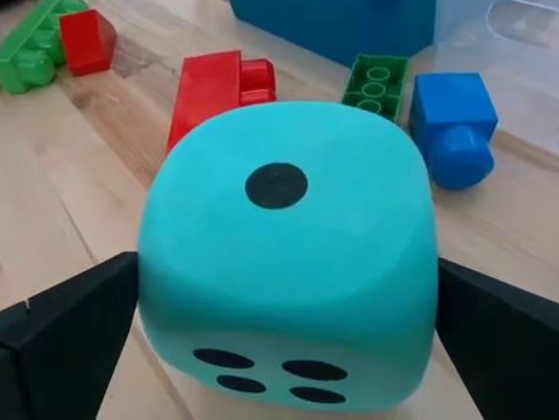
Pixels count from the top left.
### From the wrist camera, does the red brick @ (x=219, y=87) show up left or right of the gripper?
Left.

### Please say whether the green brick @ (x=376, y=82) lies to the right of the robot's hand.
Yep.

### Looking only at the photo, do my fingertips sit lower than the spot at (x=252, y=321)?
Nope.

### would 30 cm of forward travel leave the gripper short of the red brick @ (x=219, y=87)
Nope.

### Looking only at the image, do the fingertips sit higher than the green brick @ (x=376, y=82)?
Nope.

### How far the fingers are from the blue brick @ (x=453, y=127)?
12.8 cm.

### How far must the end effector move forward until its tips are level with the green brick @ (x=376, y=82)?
14.1 cm.

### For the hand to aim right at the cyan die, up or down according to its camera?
Up.

